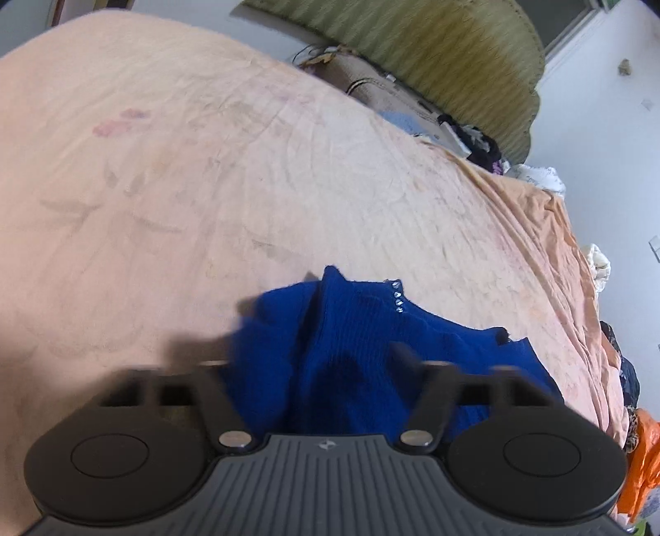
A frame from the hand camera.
> Give the depth of the spot at pixel (x=142, y=227) relative to the camera. Give it in millimeters. Roughly is fine.
That's 144 mm.
> What depth does the camera see the spot at pixel (x=164, y=255) at (millimeters)? Roughly is fine.
Somewhere near 145 mm.
> Distance of the spot at pixel (x=542, y=63) from the lens (millimeters)? Roughly is fine.
About 1098 mm from the camera.
> Not the pixel distance, the real one: how far is the spot at pixel (x=92, y=248) from the spot at pixel (x=142, y=227) (millimeters)? Roughly is fine.
Straight line: 32 mm.
> How far away does the spot at pixel (x=514, y=307) sit from the point where this was shot (millimeters)? Roughly is fine.
The spot at pixel (x=514, y=307) sits about 385 mm away.
